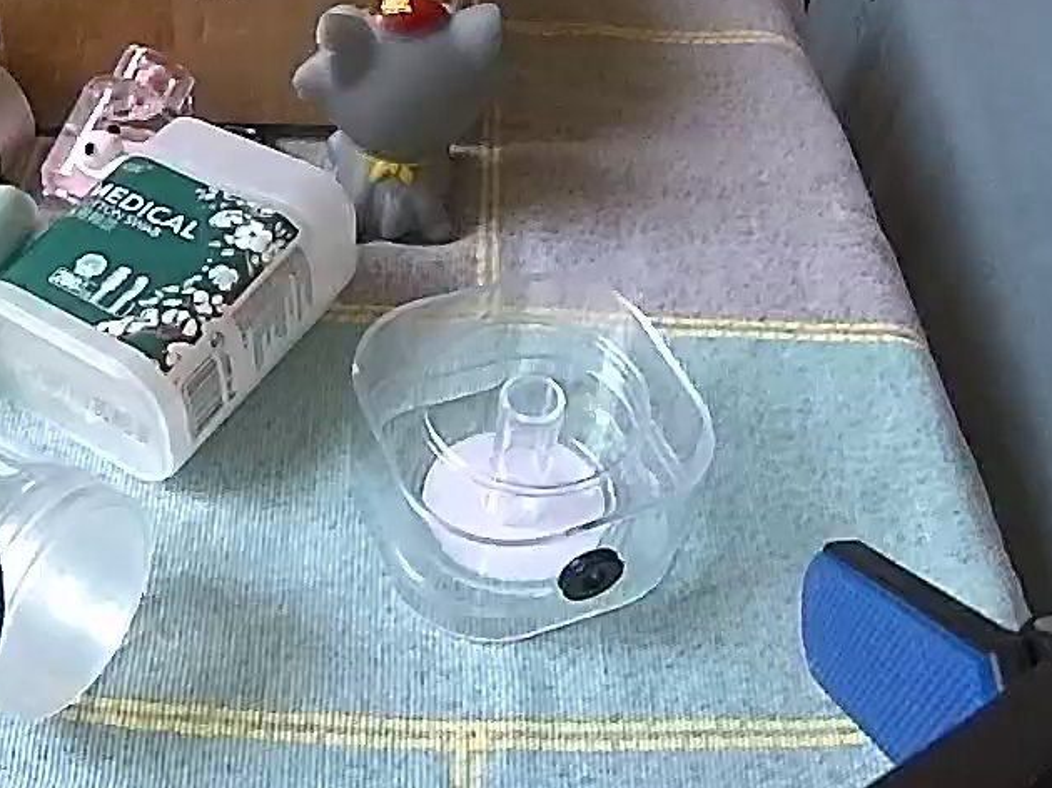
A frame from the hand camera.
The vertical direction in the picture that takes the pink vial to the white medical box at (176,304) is down.
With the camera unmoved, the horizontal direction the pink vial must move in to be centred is right.
